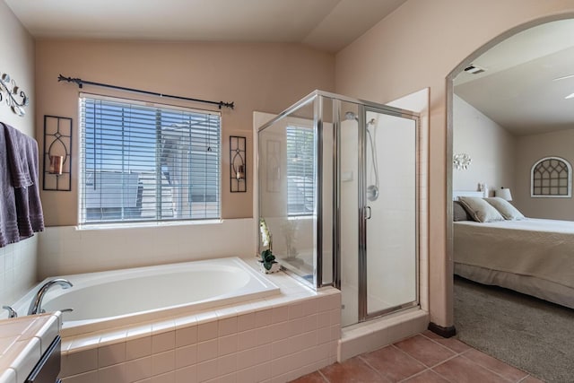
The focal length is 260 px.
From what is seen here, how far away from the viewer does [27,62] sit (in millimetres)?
1849

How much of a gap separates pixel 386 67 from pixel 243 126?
151 cm

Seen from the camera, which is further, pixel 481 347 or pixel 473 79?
pixel 473 79

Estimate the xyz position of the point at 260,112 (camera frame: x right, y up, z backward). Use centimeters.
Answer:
(-28, 82, -275)

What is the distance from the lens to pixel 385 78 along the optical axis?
2.56 meters

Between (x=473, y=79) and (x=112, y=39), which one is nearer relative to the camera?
(x=112, y=39)

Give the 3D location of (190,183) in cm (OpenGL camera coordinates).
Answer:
(-92, 8, -251)

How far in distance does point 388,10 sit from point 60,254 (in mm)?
3472

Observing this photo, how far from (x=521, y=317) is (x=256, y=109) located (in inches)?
126

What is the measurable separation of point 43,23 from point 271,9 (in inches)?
64.3

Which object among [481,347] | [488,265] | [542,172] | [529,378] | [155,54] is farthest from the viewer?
[542,172]

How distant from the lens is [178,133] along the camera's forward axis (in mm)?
2467

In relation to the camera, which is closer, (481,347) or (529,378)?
(529,378)

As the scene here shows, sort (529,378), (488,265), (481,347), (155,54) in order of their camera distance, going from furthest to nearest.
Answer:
(488,265) > (155,54) > (481,347) > (529,378)

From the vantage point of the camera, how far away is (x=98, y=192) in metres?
2.18

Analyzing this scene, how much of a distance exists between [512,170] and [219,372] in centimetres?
741

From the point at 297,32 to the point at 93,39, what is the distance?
5.87 feet

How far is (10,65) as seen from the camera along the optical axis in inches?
64.5

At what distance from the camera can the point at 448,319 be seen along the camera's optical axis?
6.77 feet

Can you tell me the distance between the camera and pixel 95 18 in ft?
6.12

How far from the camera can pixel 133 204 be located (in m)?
2.30

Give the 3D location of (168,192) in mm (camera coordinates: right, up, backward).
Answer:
(-1099, -8, -2430)

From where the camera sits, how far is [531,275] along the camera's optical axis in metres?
2.81
